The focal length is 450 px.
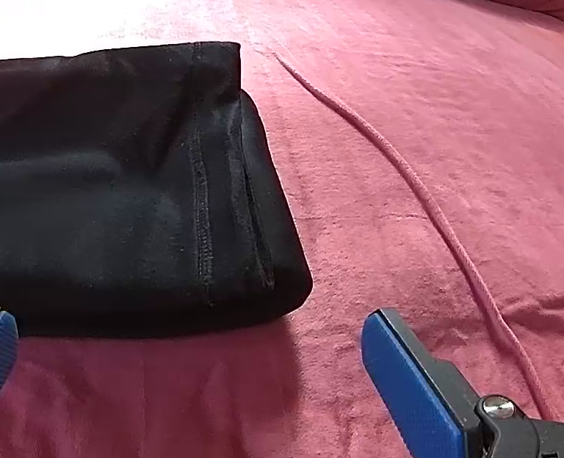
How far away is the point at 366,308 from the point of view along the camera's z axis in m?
0.293

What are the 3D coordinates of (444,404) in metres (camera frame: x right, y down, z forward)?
(0.035, 0.036, 0.086)

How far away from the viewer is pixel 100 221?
0.233m

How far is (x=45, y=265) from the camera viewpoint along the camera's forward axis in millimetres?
205

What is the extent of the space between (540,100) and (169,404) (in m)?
0.655

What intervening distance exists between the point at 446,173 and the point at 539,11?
3.831 ft

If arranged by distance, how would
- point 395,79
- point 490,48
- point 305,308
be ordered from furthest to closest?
1. point 490,48
2. point 395,79
3. point 305,308

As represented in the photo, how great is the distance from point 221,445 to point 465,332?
175 millimetres

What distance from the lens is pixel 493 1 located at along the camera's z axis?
1090 millimetres

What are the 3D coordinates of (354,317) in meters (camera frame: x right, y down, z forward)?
(0.048, 0.057, 0.288)

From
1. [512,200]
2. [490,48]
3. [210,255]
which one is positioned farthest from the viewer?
[490,48]

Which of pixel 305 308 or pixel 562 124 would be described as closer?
pixel 305 308

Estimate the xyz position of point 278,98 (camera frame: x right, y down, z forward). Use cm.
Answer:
(-0.1, -13.4, 45.9)

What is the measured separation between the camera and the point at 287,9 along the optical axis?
688mm

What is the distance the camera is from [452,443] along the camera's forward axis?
0.255ft

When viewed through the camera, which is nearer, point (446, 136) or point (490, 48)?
point (446, 136)

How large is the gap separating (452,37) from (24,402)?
819 millimetres

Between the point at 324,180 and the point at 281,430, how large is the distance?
207mm

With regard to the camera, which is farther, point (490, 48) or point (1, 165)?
point (490, 48)

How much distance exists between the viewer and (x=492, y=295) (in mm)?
311

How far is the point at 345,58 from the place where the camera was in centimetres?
56.4

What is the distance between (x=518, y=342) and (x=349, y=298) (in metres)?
0.131

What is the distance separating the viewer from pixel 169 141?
0.293m
